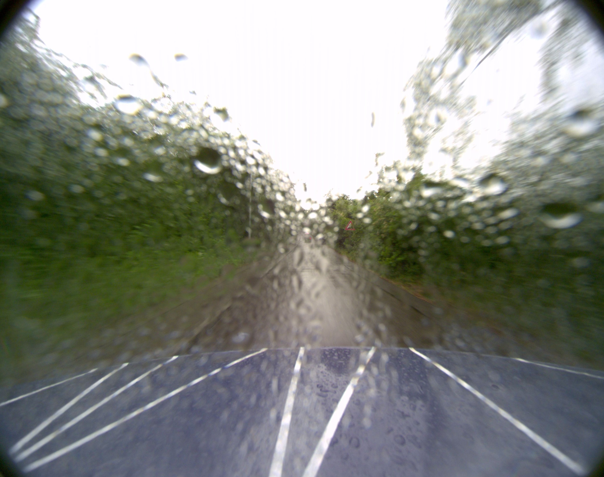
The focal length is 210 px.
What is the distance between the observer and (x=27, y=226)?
11.5 ft

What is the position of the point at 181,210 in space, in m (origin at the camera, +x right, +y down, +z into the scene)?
(-4.58, -1.13, 8.00)

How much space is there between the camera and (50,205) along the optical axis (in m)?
3.77

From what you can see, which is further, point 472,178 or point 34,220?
point 472,178

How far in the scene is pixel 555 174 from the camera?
326cm

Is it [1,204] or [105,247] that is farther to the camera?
[105,247]

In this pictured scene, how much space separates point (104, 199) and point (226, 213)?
7426mm

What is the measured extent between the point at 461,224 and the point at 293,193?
7185 cm

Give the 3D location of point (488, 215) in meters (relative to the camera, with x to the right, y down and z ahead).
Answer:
(3.87, -0.54, 4.43)

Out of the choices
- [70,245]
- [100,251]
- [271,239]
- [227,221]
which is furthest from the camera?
[271,239]

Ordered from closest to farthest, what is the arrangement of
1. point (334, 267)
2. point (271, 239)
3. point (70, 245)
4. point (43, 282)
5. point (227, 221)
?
point (43, 282), point (70, 245), point (334, 267), point (227, 221), point (271, 239)

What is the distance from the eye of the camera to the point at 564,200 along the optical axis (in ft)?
9.66

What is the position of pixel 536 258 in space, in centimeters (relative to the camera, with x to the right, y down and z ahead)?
(369, 29, 336)

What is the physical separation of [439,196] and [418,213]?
83 cm

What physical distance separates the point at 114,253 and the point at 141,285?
5.50 feet

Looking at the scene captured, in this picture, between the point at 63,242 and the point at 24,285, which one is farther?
the point at 63,242

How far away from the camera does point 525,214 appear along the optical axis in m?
3.34

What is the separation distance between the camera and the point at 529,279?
10.5 ft

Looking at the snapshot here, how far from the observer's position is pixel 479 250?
4.06 m

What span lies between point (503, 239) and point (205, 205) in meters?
12.3

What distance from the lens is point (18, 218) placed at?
3727 mm

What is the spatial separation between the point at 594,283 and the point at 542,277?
23.4 inches

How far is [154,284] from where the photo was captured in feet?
16.6
